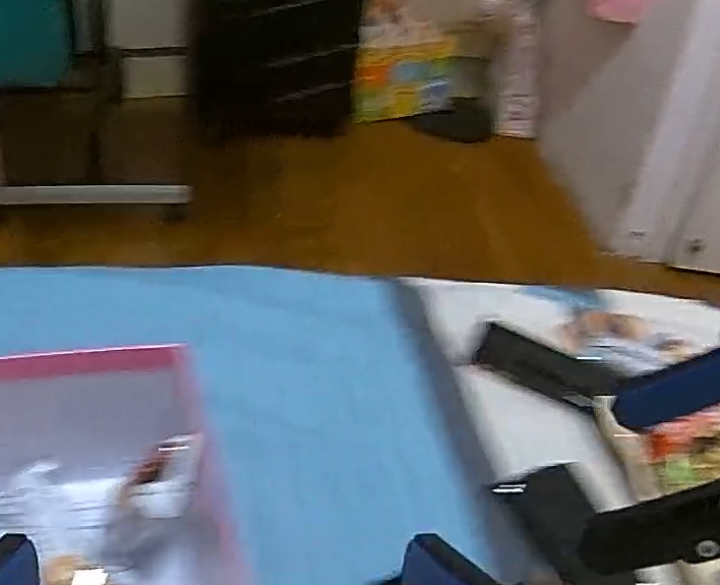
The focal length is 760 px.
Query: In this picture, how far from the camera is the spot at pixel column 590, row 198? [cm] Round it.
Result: 163
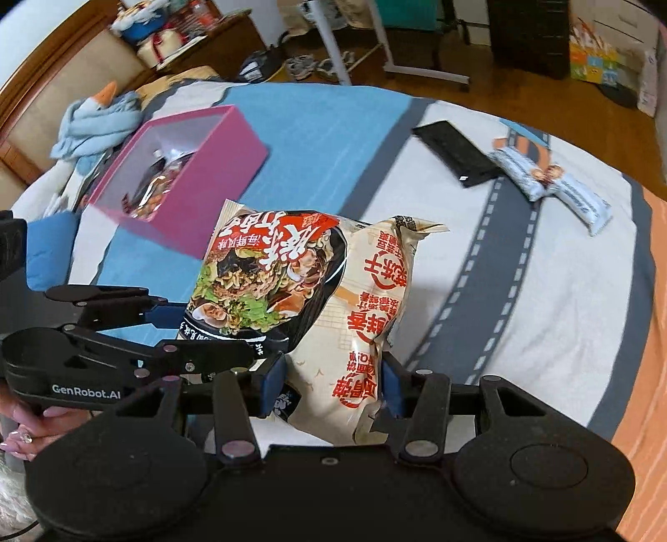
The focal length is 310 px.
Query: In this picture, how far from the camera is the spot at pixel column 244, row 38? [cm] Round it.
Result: 97
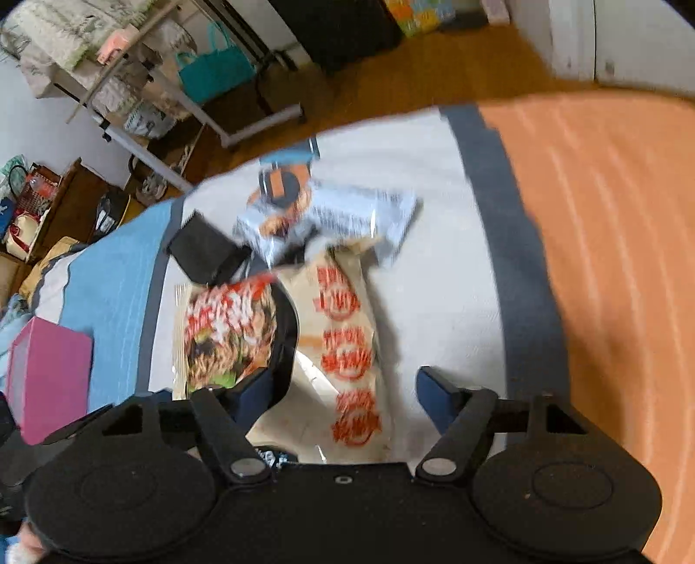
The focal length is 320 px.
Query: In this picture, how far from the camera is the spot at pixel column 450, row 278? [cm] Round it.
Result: 16
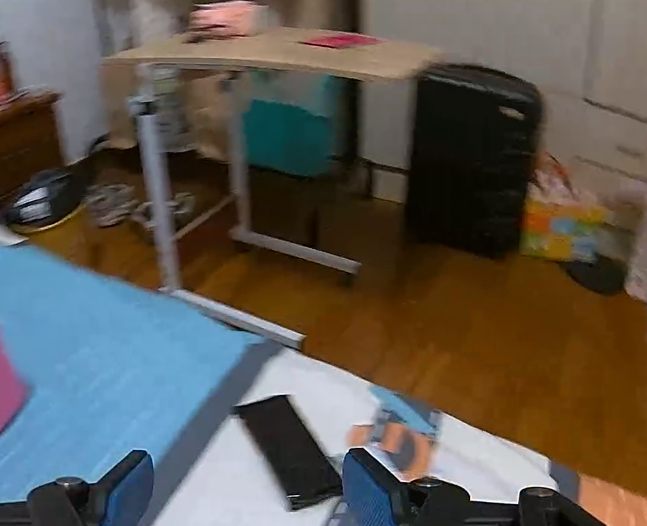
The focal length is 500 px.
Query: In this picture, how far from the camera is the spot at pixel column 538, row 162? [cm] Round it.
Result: 147
